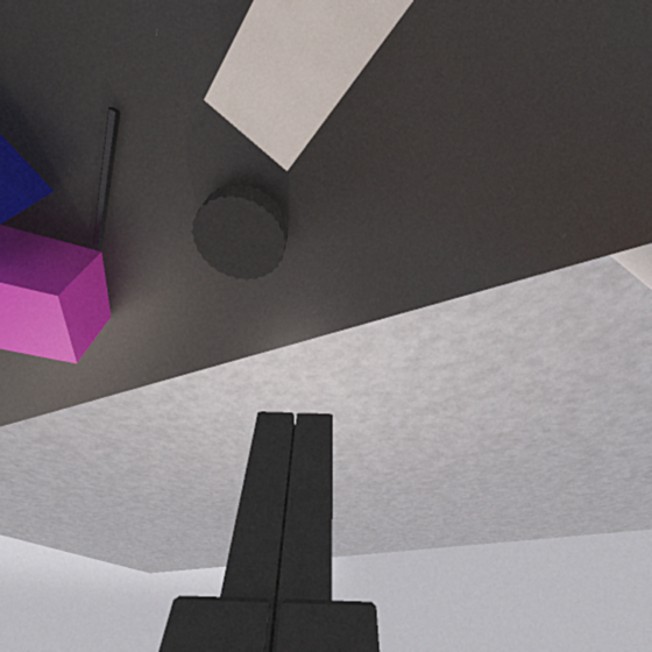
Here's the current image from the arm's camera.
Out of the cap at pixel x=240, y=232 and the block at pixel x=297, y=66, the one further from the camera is the cap.
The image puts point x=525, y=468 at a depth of 218.5 centimeters.
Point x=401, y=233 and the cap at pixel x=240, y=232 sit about 9.3 centimeters from each other.
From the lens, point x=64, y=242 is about 19.7 centimeters away.
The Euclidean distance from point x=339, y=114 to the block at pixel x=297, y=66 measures 4.4 centimeters.
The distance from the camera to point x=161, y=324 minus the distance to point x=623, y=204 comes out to 6.5 centimeters.
